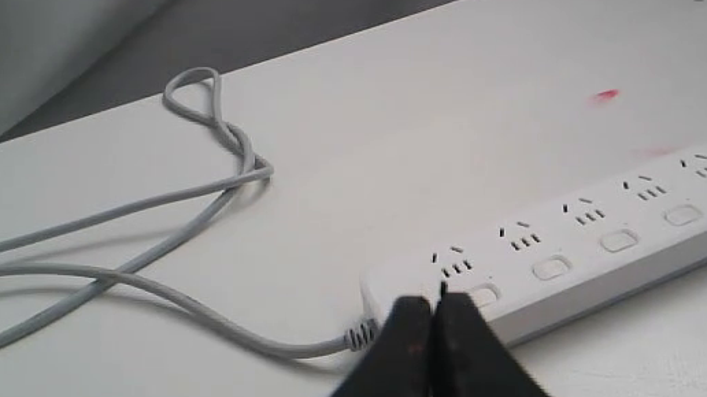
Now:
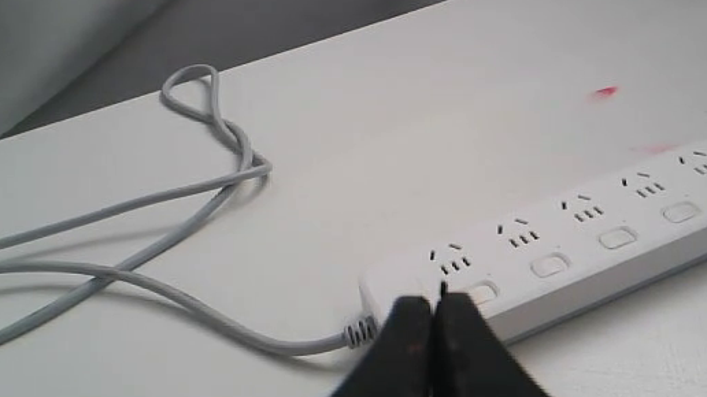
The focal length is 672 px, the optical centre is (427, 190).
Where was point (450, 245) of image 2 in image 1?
[451, 248]
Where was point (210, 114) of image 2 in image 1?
[212, 117]
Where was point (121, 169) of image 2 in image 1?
[122, 171]
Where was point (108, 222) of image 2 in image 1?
[110, 224]
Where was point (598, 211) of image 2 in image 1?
[599, 214]
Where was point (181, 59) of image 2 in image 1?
[183, 62]
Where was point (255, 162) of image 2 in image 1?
[257, 165]
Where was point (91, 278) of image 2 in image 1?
[92, 281]
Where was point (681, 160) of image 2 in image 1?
[683, 163]
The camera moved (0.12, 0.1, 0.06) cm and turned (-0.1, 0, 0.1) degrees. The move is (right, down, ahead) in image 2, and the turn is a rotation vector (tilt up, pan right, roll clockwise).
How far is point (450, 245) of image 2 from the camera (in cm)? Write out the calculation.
Same point in image 1: (451, 248)
Lens distortion: small
With the camera's turn undone = (451, 248) rotated by (0.1, 0, -0.1) degrees = (451, 247)
Parallax in y = 247 - 245 = 2 px, too small to triangulate
Estimated depth: about 35.2 cm
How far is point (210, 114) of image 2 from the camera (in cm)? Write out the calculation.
Same point in image 1: (212, 117)
Lens distortion: small
With the camera's turn undone = (212, 117) rotated by (0.1, 0, -0.1) degrees = (212, 116)
Parallax in x = 212 - 210 = 2 px, too small to triangulate
Estimated depth: about 57.4 cm
